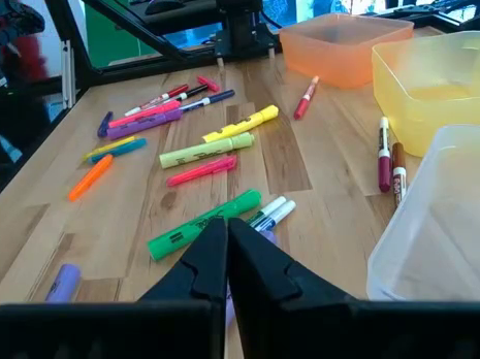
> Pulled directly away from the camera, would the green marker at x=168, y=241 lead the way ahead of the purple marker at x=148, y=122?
no
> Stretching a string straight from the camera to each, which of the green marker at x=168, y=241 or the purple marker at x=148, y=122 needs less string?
the green marker
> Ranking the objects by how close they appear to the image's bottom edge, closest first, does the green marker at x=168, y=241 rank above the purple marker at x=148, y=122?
yes
